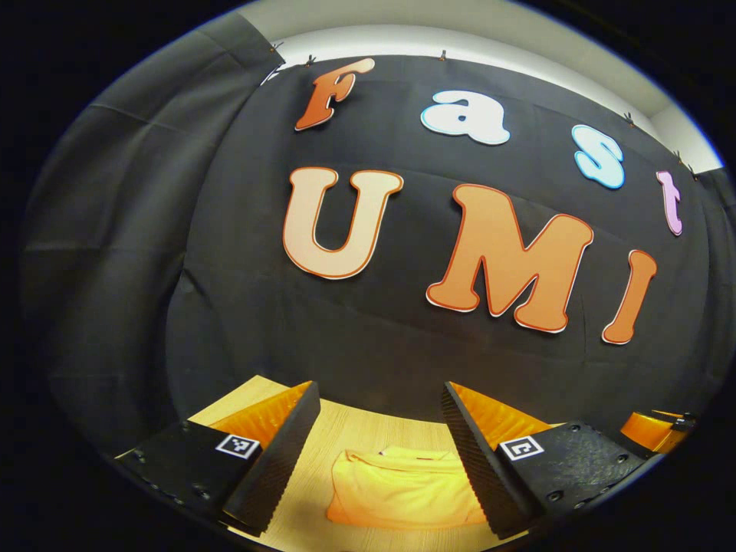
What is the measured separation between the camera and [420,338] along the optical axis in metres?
0.502

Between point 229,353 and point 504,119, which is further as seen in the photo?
point 229,353

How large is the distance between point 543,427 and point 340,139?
717 mm

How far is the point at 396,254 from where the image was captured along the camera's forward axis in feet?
1.710

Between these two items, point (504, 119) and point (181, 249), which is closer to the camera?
point (504, 119)

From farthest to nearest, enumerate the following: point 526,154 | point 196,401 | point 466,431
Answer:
1. point 196,401
2. point 526,154
3. point 466,431

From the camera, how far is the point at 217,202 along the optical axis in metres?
0.568

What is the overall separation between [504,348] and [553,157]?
535mm

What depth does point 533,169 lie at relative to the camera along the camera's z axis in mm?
424

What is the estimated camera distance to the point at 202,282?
0.582m

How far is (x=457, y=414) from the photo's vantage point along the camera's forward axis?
99mm

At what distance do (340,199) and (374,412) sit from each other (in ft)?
2.052

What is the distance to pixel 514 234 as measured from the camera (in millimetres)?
442

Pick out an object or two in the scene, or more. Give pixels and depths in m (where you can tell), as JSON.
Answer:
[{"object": "small square black-and-white marker tag", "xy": [238, 445], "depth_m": 0.057}, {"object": "shirt", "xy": [401, 487]}]

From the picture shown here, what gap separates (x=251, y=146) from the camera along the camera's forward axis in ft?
1.886

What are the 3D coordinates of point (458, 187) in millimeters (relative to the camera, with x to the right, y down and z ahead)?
(196, -223, 480)

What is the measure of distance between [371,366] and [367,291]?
19.9 cm

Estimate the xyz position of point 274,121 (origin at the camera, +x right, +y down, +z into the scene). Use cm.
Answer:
(-30.3, -55.0, 58.4)
